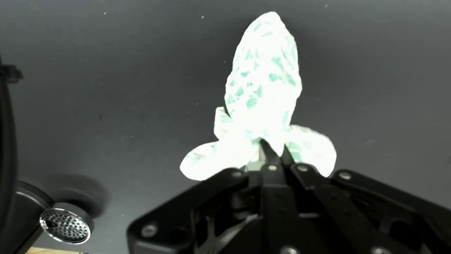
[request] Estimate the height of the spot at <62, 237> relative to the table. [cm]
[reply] 3.0cm
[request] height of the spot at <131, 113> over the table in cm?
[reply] 0.0cm
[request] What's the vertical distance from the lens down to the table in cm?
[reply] 34.0cm
